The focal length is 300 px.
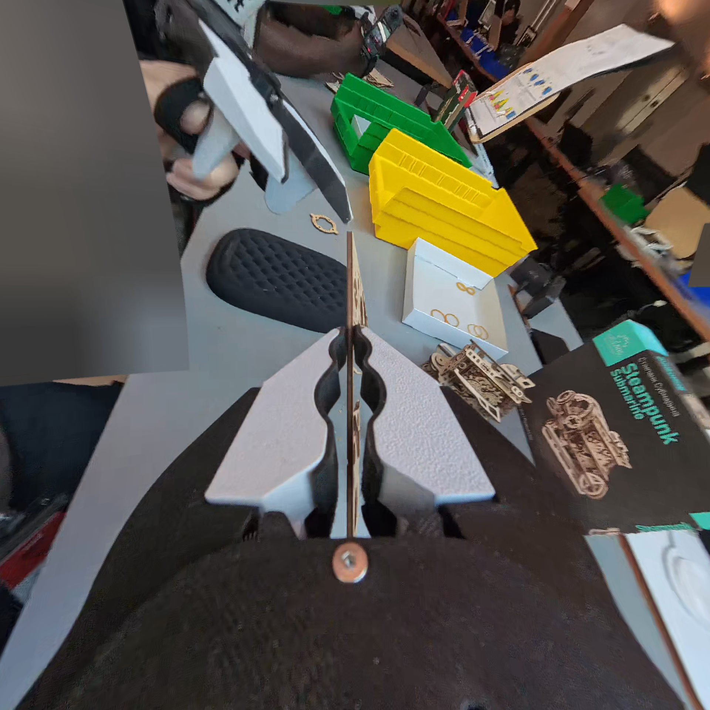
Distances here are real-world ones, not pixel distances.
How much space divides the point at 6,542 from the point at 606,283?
275.7cm

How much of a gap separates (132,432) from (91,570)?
0.295 feet

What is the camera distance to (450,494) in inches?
2.54

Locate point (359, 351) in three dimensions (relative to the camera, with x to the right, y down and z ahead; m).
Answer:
(0.002, -0.001, 0.124)

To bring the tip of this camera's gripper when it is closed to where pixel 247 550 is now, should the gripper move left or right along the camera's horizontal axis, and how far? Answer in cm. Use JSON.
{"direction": "left", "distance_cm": 1.7}

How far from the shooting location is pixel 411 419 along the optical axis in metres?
0.083

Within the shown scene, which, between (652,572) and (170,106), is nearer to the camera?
(170,106)

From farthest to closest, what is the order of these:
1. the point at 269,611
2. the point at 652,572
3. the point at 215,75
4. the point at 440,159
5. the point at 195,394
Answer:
1. the point at 440,159
2. the point at 652,572
3. the point at 195,394
4. the point at 215,75
5. the point at 269,611

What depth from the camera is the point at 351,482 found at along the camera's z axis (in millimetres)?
139

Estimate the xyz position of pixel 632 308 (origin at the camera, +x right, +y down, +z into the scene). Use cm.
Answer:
(156.9, -26.2, 168.4)

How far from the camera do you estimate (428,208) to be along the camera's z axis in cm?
47.3

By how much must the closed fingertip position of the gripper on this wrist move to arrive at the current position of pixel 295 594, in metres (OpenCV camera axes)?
(-0.008, 0.051, -0.107)

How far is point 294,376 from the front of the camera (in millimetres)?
101

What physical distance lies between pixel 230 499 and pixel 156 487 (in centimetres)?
1.8

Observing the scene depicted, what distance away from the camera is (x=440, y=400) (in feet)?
0.296

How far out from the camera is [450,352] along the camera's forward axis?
0.411 m

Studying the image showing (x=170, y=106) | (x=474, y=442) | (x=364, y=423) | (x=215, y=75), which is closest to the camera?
(x=474, y=442)

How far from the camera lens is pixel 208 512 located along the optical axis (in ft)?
0.201

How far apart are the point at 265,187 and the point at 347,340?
0.581 feet

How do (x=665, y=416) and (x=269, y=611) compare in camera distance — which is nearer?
(x=269, y=611)

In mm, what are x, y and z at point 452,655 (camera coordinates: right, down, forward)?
(13, 41, 41)

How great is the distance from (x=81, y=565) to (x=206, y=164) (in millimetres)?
259

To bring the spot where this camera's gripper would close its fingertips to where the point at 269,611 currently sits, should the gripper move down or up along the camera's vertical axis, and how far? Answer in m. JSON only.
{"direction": "down", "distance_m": 0.052}

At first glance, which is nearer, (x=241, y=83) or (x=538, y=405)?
(x=241, y=83)

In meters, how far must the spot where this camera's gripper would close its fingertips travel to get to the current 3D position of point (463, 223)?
0.439

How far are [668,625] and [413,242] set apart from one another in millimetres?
600

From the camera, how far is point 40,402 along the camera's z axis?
0.321 m
